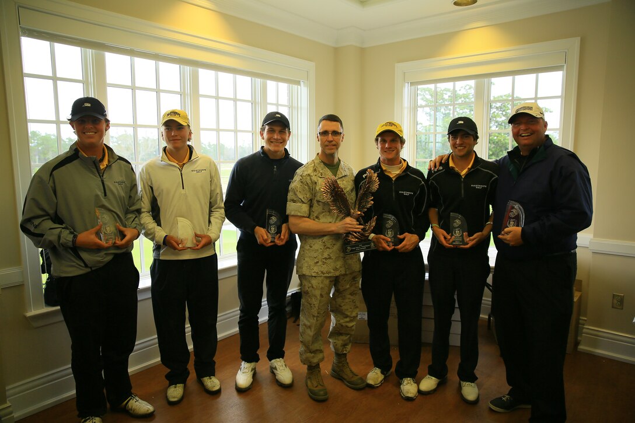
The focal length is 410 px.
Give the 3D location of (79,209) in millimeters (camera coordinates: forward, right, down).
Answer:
(2061, -1200, -9)

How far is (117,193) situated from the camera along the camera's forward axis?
2176 mm

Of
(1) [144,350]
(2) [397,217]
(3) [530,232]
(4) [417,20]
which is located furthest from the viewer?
(4) [417,20]

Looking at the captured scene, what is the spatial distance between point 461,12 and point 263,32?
177cm

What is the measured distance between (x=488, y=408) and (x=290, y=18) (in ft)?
11.3

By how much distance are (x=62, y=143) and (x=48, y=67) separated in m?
0.46

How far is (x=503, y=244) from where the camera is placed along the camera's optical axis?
2.21 meters

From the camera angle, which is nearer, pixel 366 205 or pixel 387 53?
pixel 366 205

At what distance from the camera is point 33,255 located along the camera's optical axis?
2.40 m

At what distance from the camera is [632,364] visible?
2.99 metres

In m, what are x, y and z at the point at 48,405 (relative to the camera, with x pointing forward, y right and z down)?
(2.45, -1.61, 1.16)

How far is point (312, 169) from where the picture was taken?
2.33 meters

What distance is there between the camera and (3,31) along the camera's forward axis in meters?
2.20

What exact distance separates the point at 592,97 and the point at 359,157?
217 centimetres

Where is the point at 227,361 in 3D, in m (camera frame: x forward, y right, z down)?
(3.01, -0.66, 1.10)

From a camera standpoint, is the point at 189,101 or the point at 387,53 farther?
the point at 387,53

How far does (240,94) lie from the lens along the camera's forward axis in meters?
3.68

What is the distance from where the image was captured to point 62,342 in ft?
8.29

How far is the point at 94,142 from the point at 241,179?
2.69 ft

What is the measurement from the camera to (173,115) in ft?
7.64

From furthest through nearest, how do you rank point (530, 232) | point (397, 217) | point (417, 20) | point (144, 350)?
point (417, 20) > point (144, 350) > point (397, 217) > point (530, 232)

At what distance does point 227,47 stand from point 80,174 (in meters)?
1.76
